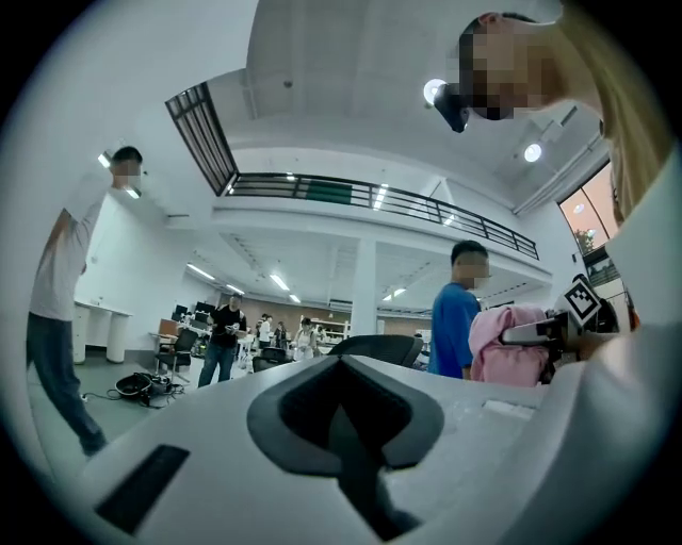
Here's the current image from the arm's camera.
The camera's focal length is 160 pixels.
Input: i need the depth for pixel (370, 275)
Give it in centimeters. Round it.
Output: 208 cm
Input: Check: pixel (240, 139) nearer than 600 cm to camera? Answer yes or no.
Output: Yes
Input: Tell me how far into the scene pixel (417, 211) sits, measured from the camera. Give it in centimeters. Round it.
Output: 289 cm
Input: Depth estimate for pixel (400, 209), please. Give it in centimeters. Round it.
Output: 301 cm
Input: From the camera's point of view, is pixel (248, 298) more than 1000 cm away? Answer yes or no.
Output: No
